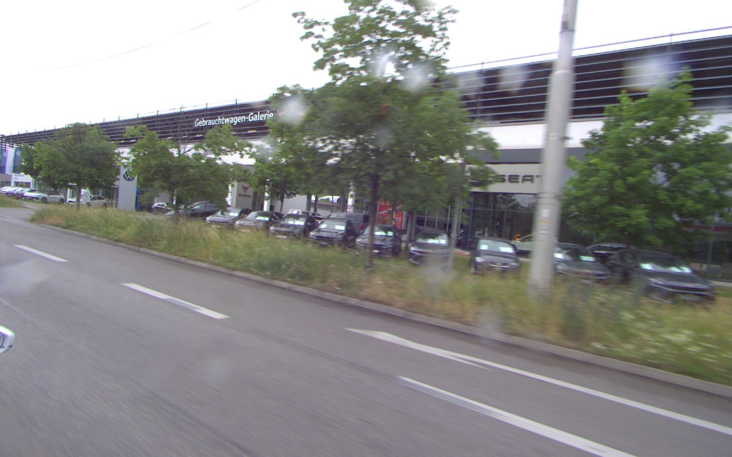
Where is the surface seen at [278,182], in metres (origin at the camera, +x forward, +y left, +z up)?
(23.74, 5.63, 3.43)

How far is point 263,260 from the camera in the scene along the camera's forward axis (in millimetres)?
11136

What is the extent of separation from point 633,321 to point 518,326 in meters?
2.10

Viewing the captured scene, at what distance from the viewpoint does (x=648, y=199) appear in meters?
13.7

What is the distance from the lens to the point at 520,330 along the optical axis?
22.4 feet

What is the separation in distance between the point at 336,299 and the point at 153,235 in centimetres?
960

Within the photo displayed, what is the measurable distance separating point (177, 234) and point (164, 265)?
310 cm

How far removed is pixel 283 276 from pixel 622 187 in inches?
487

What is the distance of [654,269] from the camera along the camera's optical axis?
1223 cm

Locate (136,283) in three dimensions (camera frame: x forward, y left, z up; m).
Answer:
(7.66, 4.70, -0.88)

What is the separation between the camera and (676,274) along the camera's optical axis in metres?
11.7

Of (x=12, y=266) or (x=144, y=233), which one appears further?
(x=144, y=233)

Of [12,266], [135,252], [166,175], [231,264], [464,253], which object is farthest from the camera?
[464,253]

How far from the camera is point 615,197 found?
15067 millimetres

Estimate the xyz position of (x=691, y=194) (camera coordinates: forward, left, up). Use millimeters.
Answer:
(15167, -13030, 1719)

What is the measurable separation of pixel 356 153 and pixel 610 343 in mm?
6434

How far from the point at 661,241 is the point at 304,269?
13.3 m

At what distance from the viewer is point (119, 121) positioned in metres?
54.8

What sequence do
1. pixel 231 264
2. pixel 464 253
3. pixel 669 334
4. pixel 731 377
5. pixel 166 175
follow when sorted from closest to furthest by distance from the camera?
pixel 731 377
pixel 669 334
pixel 231 264
pixel 166 175
pixel 464 253

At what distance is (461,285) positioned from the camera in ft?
26.5

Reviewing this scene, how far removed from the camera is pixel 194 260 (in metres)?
11.7

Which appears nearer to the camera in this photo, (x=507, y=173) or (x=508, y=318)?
(x=508, y=318)

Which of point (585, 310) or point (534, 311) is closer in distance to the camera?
point (585, 310)
